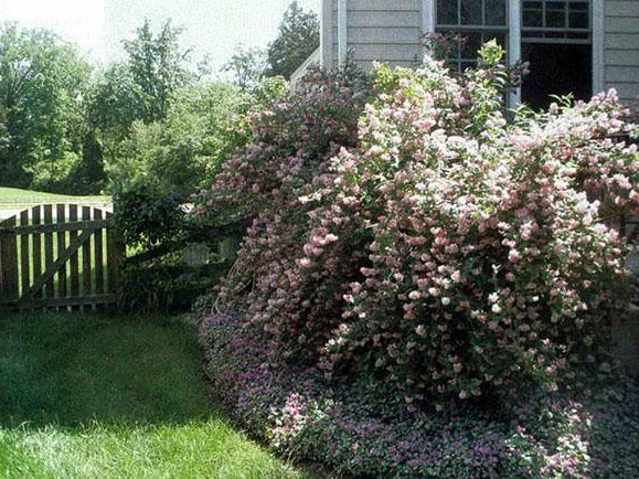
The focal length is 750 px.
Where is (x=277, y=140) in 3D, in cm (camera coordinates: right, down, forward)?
(-33, -78, 591)

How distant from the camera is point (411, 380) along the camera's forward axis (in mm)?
3621

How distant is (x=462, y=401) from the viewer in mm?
3737

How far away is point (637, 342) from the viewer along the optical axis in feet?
13.5

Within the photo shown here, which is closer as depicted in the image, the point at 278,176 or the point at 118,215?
the point at 278,176

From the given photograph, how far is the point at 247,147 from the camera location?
19.6 ft

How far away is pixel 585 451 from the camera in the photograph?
317 cm

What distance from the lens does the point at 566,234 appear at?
340 cm

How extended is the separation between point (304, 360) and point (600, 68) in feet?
15.2

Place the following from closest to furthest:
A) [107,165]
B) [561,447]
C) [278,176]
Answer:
[561,447]
[278,176]
[107,165]

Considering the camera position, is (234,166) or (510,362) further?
(234,166)

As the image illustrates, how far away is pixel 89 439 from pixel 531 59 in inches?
238

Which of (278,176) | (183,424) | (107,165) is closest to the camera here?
(183,424)

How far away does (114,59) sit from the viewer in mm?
47328

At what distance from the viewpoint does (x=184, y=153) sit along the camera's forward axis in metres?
14.5

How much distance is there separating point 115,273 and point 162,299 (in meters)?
0.50

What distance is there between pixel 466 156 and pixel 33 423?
2679 mm

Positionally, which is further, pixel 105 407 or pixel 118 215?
pixel 118 215

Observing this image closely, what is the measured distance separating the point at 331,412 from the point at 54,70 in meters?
48.9

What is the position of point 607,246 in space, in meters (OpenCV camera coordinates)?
(1.34, 0.03, 3.50)

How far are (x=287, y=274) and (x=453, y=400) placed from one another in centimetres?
128

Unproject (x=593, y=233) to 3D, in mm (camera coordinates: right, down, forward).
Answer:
(1245, -28, 3425)

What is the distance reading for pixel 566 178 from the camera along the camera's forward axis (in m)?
3.63
